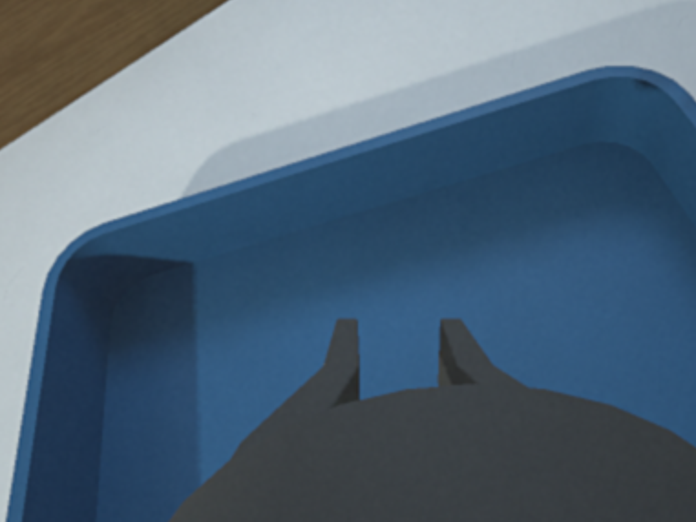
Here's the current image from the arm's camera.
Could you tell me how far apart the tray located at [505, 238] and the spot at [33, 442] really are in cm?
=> 19.1 centimetres.
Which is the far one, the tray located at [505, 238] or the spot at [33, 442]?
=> The tray located at [505, 238].
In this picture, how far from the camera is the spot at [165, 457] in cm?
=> 22.7 centimetres.
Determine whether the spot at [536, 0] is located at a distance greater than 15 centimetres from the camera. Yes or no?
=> Yes.
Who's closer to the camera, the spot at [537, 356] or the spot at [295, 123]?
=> The spot at [537, 356].
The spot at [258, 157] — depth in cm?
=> 29.5 centimetres.
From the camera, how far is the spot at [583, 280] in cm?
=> 22.0 centimetres.
